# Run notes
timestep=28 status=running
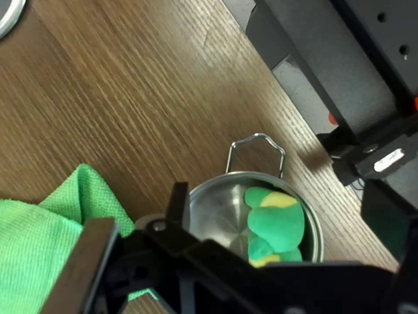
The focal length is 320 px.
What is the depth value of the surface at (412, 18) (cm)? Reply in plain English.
The depth of the surface at (412, 18) is 20.4 cm.
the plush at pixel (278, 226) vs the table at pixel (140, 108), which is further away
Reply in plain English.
Ranking the plush at pixel (278, 226) and the table at pixel (140, 108) by depth, the farther comes out as the table.
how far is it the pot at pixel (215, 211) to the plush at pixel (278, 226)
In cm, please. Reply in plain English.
The direct distance between the pot at pixel (215, 211) and the plush at pixel (278, 226) works out to 4.4 cm.
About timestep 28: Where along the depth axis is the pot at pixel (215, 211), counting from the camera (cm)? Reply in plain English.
The depth at the pot at pixel (215, 211) is 21.1 cm.
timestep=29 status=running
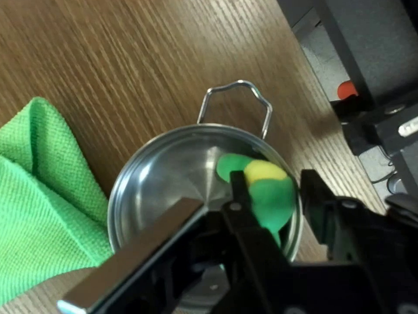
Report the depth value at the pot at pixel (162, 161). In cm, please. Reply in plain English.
The z-distance from the camera to the pot at pixel (162, 161) is 18.1 cm.
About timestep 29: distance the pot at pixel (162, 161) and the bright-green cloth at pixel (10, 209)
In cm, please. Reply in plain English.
The distance from the pot at pixel (162, 161) to the bright-green cloth at pixel (10, 209) is 9.1 cm.
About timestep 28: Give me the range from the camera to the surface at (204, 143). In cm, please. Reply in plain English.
The surface at (204, 143) lies at roughly 22.9 cm from the camera.
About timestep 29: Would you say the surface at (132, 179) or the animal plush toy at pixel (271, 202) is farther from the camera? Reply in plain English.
Comparing the surface at (132, 179) with the animal plush toy at pixel (271, 202), the object at greater depth is the surface at (132, 179).
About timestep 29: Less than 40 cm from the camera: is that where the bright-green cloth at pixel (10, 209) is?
yep
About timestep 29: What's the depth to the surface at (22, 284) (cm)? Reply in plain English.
Measured from the camera, the surface at (22, 284) is 19.0 cm away.
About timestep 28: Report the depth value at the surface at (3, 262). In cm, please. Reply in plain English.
Along the camera's viewing axis, the surface at (3, 262) is 21.8 cm out.
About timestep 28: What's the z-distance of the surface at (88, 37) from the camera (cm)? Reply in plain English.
The camera is separated from the surface at (88, 37) by 22.8 cm.
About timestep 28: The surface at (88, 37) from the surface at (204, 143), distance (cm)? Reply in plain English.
The distance from the surface at (88, 37) to the surface at (204, 143) is 11.0 cm.
